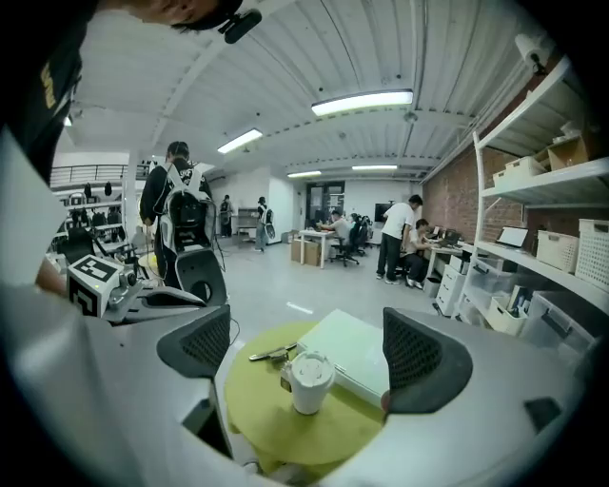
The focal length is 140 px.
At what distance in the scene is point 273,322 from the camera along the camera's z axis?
4.659 feet

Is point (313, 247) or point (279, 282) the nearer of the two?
point (279, 282)

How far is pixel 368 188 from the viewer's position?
498.0 cm

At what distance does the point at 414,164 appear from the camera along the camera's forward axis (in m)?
3.069

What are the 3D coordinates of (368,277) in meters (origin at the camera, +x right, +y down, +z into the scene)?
(1.218, 0.742, 2.551)

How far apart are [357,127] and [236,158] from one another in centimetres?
336.9

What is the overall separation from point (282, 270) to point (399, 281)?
7.442 feet

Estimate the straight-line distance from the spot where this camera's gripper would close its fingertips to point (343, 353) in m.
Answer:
0.419

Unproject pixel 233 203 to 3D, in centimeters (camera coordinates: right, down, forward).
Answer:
(-271.8, -135.2, 505.4)

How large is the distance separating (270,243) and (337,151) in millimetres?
3543

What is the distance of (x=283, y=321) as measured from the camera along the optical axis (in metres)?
1.460

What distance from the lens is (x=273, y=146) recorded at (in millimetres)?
3001

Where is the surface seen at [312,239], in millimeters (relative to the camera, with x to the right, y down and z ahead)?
(178, 17, 3305)

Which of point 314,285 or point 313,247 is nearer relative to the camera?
point 314,285

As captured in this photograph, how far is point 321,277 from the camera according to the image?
8.425 feet

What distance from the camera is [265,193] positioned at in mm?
4514

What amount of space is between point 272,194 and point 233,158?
1.667 metres

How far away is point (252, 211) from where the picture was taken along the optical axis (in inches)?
175.82

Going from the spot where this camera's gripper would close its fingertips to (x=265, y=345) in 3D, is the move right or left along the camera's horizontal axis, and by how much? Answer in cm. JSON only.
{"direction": "left", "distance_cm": 13.5}

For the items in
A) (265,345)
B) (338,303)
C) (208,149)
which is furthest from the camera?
(208,149)

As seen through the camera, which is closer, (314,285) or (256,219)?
(314,285)

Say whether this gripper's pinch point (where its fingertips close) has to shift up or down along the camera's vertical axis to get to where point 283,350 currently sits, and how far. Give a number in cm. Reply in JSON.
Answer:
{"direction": "down", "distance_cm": 31.6}

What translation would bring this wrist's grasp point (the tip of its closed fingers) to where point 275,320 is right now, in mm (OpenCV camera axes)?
(-323, 865, 1358)

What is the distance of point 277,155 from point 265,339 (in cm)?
447.0

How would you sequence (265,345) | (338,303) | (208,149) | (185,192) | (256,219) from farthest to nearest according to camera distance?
(256,219), (208,149), (338,303), (185,192), (265,345)

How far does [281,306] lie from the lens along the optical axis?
1711mm

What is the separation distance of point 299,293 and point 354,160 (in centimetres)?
392.1
